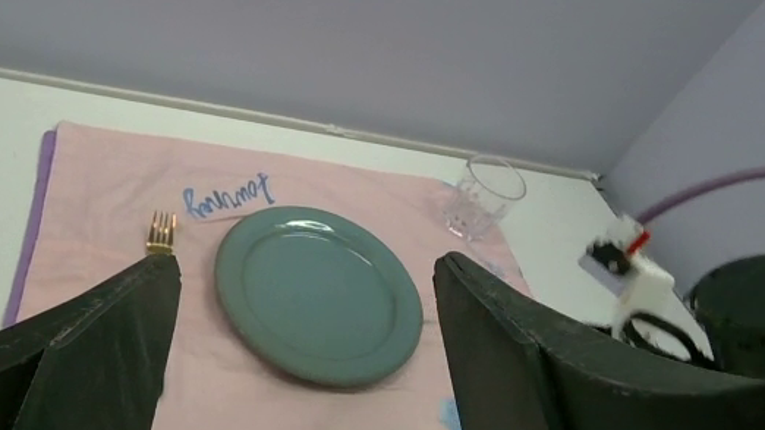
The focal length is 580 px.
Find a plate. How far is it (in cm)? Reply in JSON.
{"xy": [317, 294], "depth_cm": 57.8}
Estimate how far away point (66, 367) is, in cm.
8.7
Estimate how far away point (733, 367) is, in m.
0.256
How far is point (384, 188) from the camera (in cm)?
76.7
